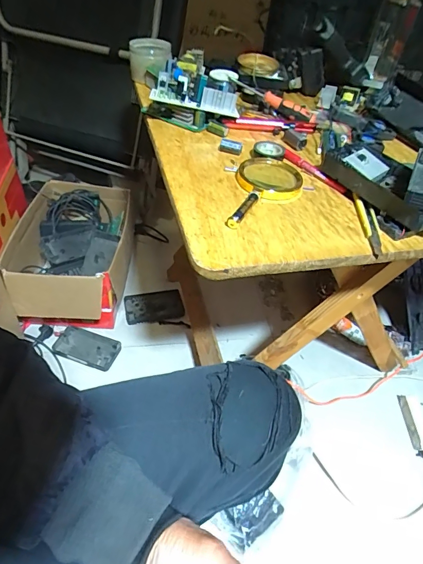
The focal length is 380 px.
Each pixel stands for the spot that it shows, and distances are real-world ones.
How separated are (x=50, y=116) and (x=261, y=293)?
0.79 meters

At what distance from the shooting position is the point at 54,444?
0.942 ft

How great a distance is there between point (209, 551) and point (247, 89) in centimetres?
69.3

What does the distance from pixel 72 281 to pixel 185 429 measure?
0.57m

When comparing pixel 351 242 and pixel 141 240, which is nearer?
pixel 351 242

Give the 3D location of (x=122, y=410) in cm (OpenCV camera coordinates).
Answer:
(-8.7, 12.6, 37.6)

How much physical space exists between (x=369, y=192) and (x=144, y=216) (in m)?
0.84

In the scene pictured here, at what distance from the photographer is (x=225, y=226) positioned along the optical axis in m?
0.46

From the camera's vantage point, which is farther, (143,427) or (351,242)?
(351,242)

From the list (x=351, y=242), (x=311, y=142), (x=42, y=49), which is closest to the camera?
(x=351, y=242)

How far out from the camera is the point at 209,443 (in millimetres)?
377

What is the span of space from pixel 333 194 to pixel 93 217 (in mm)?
768

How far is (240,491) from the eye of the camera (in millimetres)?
399

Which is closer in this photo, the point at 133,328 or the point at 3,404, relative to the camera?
the point at 3,404

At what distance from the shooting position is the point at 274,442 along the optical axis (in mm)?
397

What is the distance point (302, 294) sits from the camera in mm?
1101

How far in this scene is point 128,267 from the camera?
3.422 ft

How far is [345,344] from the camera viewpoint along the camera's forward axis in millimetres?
1040

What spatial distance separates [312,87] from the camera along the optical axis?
79.5 centimetres

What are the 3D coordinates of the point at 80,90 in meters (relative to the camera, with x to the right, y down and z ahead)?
(-0.358, -0.523, 1.048)

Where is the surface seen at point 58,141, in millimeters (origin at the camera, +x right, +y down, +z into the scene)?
(-449, -411, 1123)

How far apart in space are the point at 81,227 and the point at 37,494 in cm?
85.7

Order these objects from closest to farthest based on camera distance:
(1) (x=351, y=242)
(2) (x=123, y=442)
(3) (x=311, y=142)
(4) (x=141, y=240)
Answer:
(2) (x=123, y=442), (1) (x=351, y=242), (3) (x=311, y=142), (4) (x=141, y=240)
